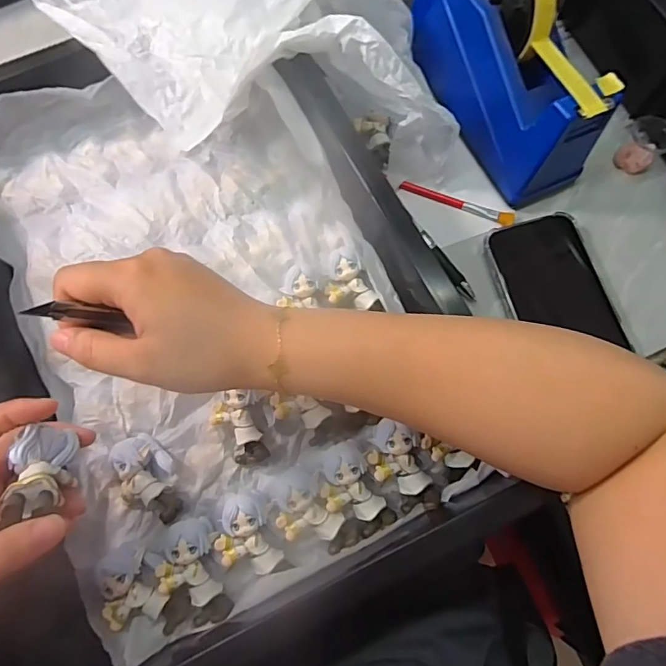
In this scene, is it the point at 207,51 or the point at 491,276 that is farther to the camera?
the point at 491,276

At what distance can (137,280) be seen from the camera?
21.1 cm

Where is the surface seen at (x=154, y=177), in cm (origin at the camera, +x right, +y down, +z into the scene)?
(-15.1, -13.1, 39.8)

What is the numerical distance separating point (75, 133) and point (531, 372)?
0.41 metres

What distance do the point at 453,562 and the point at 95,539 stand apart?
38.4 centimetres

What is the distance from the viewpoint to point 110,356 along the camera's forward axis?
214 mm

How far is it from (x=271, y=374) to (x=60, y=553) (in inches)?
7.50

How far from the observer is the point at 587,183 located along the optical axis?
1.442 ft

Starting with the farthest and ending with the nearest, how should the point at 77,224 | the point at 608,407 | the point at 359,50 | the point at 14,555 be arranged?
the point at 77,224 → the point at 359,50 → the point at 608,407 → the point at 14,555

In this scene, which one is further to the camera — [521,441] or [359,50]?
[359,50]

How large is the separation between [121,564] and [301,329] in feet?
0.64

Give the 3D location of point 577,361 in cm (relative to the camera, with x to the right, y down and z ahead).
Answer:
(11.8, 1.4, 23.9)

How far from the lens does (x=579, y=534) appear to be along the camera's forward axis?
10.00 inches

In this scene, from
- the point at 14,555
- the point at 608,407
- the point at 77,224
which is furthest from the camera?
the point at 77,224

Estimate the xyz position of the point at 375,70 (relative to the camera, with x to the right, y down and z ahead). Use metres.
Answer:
(0.029, -0.184, 0.338)

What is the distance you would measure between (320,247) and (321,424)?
0.465 ft

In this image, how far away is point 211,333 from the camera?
0.22m

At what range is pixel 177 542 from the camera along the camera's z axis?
0.959 feet

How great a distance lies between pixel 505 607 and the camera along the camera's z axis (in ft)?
1.52

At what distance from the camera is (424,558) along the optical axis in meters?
0.55

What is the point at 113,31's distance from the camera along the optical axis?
0.36 meters

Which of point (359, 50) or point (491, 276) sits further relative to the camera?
point (491, 276)

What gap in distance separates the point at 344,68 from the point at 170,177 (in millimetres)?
164
